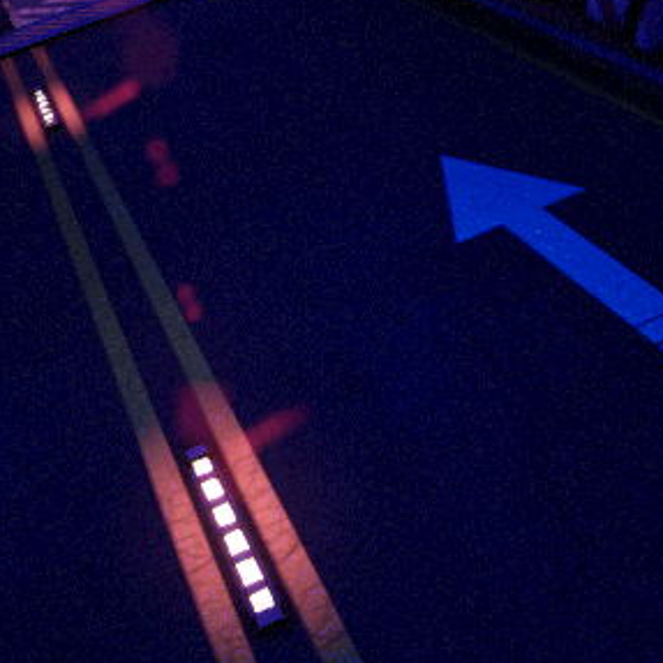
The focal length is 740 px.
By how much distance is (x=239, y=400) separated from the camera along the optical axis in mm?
5083

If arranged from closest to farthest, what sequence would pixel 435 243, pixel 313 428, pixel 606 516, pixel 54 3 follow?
1. pixel 606 516
2. pixel 313 428
3. pixel 435 243
4. pixel 54 3

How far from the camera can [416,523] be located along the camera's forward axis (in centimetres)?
443

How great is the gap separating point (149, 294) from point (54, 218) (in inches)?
66.3

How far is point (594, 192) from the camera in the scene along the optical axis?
20.5ft

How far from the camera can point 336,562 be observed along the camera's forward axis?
4.29 meters

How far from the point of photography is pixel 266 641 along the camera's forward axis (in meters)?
4.02

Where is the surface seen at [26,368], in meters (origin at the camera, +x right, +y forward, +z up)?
(-2.37, 5.43, -0.29)

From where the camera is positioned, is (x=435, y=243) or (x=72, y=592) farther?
(x=435, y=243)

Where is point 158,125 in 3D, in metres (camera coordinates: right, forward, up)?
(-1.92, 7.76, 2.28)

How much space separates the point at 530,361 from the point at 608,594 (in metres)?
1.48

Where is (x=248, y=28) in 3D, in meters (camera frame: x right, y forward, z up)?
(-1.10, 9.21, 3.95)

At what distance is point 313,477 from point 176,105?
5.10 meters

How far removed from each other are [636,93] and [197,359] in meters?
4.70

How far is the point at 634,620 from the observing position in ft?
13.3

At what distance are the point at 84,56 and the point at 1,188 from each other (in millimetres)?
3061

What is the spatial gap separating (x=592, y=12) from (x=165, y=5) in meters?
5.77

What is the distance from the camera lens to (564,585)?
4.17 meters

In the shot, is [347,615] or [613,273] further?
[613,273]

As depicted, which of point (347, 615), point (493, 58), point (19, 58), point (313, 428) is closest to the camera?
point (347, 615)

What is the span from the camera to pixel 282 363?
5279 mm

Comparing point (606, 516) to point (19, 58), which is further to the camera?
point (19, 58)

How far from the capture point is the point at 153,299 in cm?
585
